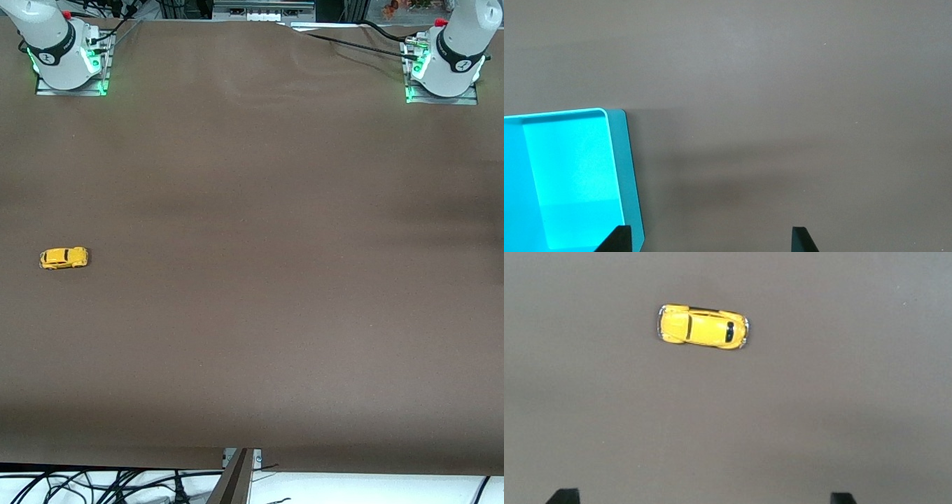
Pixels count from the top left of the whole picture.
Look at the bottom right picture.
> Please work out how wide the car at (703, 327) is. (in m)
0.045 m
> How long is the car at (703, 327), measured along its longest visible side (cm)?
11.3 cm
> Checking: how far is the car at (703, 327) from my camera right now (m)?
0.512 m
